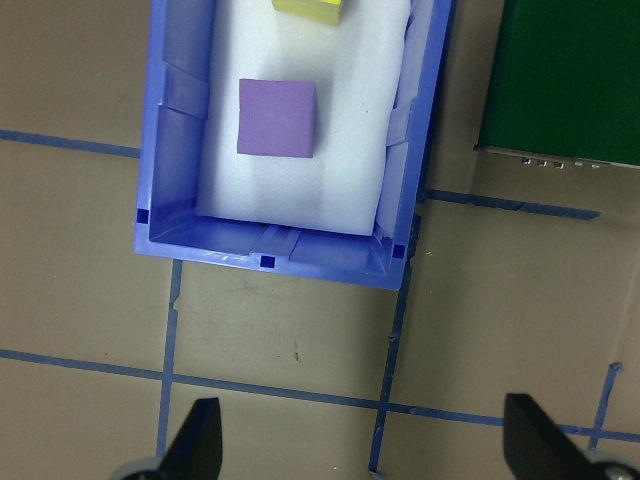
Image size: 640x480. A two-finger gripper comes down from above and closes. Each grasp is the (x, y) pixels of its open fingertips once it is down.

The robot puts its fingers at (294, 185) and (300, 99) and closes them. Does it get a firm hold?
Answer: No

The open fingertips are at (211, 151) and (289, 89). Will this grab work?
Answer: No

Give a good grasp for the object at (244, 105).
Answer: [[232, 119], [328, 125]]

